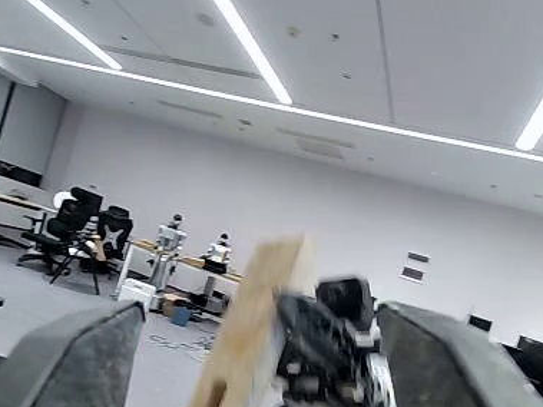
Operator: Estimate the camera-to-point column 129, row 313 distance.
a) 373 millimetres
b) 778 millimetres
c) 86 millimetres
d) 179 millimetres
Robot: c
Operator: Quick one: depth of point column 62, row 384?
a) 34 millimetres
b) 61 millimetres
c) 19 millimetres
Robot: b
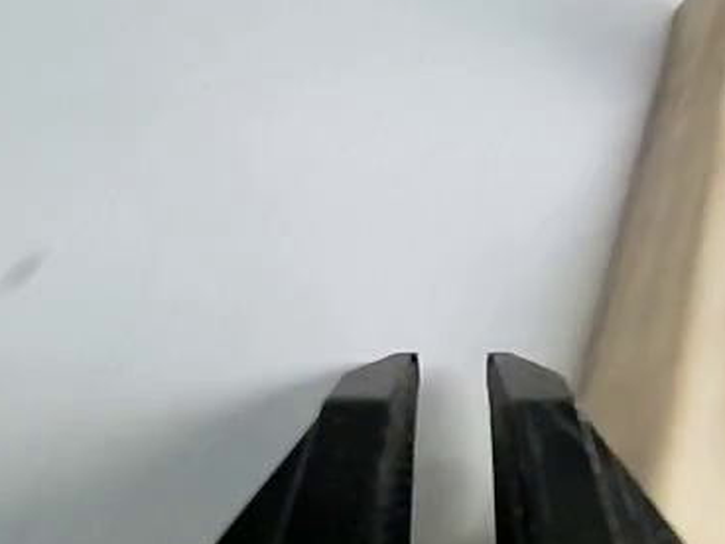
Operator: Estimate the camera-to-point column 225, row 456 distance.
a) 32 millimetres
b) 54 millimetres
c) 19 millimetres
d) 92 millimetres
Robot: d
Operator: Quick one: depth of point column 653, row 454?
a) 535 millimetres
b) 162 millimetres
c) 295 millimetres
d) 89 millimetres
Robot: d
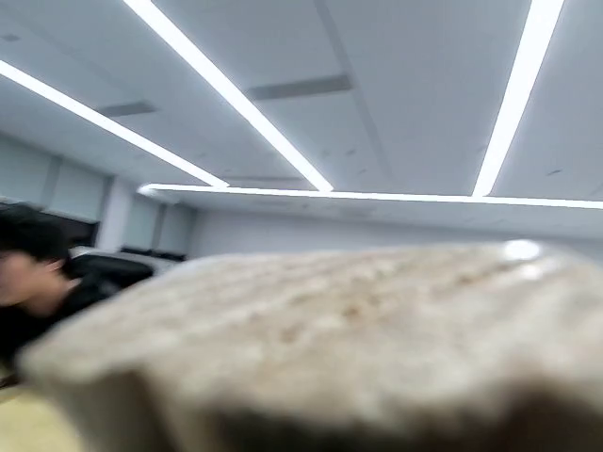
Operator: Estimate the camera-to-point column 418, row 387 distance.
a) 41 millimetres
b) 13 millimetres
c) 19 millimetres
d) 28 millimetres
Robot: a
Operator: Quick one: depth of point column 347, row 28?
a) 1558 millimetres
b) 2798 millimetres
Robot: a
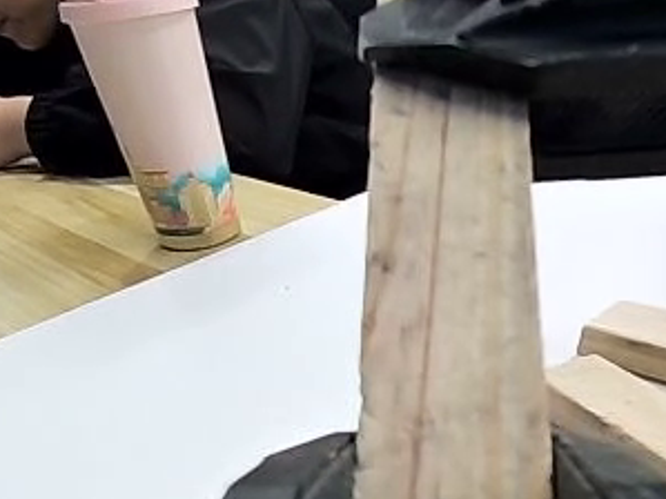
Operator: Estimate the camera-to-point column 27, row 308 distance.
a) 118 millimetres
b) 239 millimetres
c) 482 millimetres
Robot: c
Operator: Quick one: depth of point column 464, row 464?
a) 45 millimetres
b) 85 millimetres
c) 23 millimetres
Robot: b
